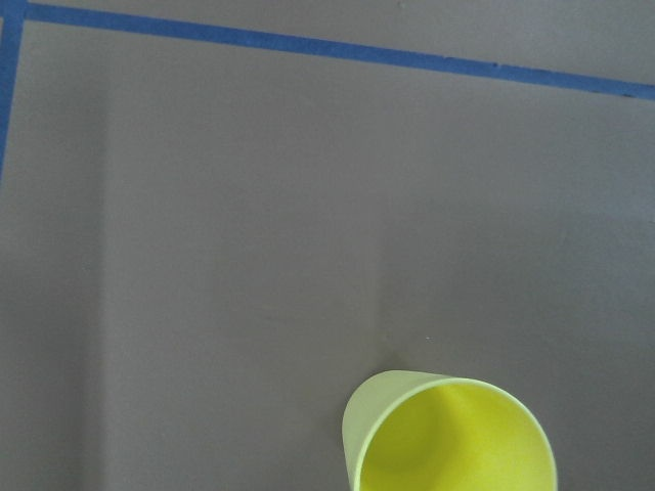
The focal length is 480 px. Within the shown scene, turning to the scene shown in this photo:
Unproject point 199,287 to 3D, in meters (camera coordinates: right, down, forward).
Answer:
(-0.066, 0.020, 0.245)

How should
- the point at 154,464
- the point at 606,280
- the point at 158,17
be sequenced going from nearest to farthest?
the point at 154,464 < the point at 158,17 < the point at 606,280

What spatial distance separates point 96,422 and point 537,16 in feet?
1.093

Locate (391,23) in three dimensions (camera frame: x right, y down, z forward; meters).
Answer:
(0.036, -0.129, 0.273)

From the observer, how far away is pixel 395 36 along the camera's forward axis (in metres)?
0.273

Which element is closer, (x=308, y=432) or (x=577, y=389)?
(x=308, y=432)

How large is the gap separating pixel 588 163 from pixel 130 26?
270mm

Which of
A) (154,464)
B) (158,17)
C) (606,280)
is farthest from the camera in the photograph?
(606,280)

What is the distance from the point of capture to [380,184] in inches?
10.35

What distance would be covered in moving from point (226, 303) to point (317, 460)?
93mm

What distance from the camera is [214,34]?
258mm

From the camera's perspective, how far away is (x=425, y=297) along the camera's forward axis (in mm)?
260

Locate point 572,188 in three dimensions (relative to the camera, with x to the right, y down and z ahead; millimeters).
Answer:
(143, -35, 279)

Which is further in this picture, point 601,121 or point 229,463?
point 601,121

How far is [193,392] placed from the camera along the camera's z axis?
23.9cm

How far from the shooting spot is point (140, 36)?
0.829 ft

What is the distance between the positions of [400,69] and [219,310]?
16.8 cm

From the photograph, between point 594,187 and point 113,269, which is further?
point 594,187

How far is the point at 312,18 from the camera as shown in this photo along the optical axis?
0.875 ft

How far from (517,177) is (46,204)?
253mm

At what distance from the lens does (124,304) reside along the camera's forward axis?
0.239m

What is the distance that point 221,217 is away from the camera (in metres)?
0.249

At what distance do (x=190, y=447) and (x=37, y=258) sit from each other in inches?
4.76
